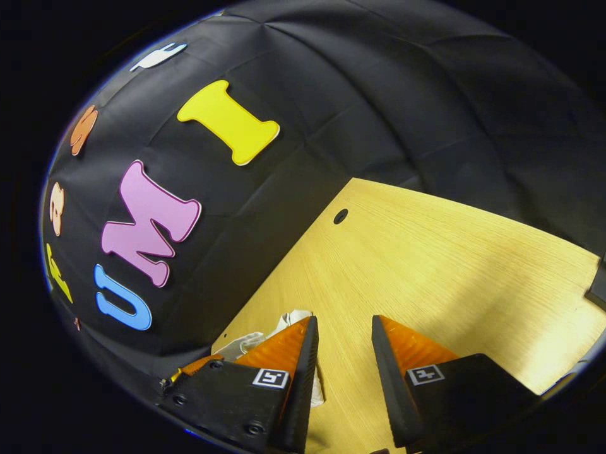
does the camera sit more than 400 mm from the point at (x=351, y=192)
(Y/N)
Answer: Y
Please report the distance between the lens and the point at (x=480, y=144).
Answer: Roughly 389 mm
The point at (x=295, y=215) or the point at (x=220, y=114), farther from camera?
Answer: The point at (x=295, y=215)
